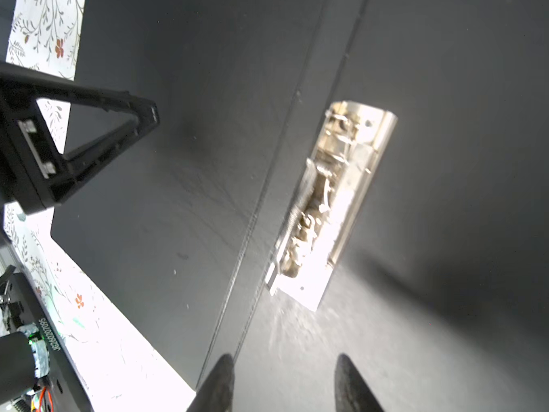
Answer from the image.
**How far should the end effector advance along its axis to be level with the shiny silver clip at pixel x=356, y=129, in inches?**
2.9 in

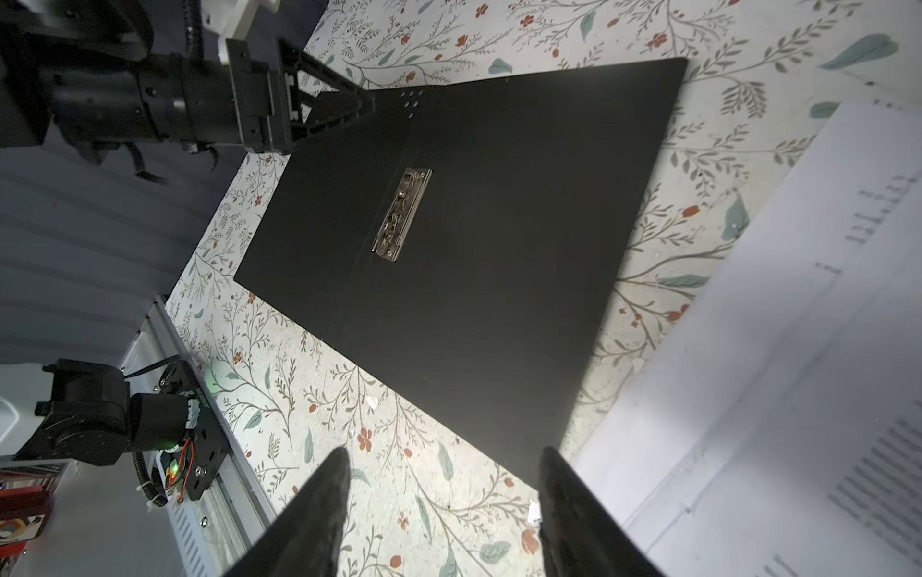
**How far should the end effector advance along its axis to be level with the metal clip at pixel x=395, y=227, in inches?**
10.8 in

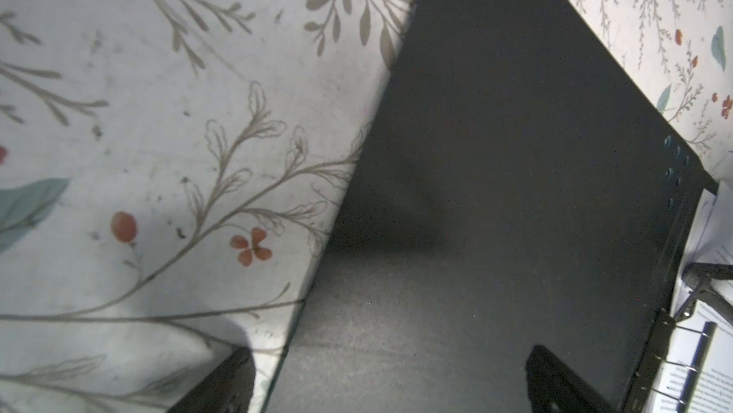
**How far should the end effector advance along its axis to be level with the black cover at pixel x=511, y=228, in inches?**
2.2 in

